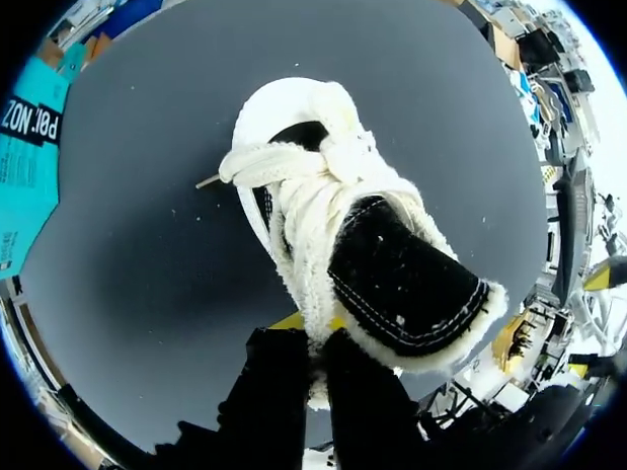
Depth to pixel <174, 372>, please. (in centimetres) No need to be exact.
Approximately 16 cm.
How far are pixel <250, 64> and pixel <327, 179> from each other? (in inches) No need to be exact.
Approximately 6 in.
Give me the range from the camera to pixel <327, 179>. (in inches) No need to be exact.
Approximately 3 in.
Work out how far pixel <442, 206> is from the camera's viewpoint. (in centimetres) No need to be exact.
Approximately 20 cm.
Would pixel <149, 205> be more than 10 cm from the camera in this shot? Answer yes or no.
Yes.
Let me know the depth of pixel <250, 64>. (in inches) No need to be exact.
Approximately 6 in.
